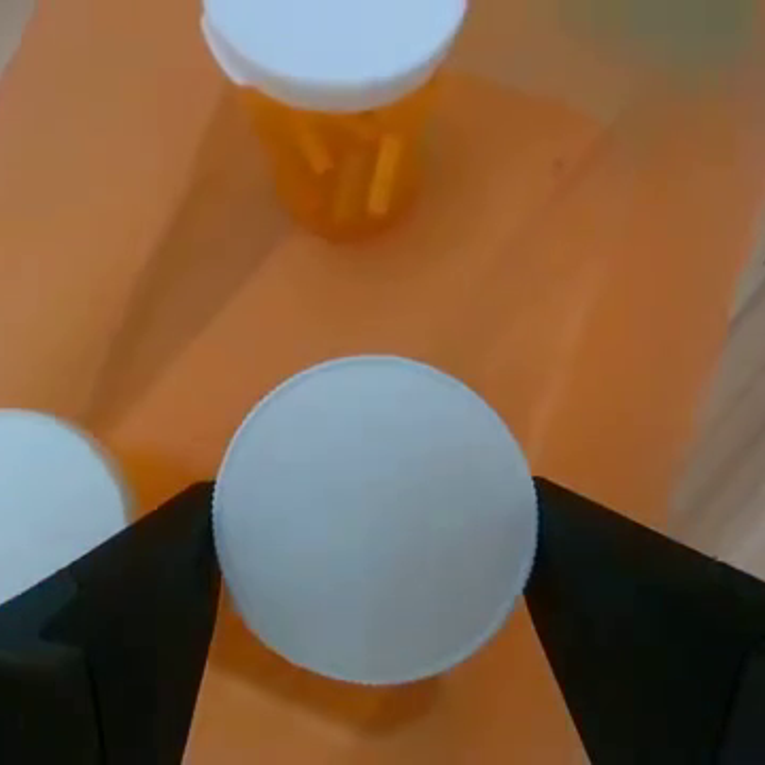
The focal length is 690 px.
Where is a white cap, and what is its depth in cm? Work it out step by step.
Location: (375, 506)
Edges: (376, 358), (376, 683)
Apparent span = 683 − 358 = 325 px
Real span ≈ 4.4 cm
Distance from the camera = focal length × real span / apparent span = 690 × 4.4 / 325 = 9.3 cm
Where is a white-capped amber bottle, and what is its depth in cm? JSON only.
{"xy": [328, 62], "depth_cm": 11.2}
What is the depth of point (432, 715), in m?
0.163
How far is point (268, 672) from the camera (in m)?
0.167
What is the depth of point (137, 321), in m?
0.185
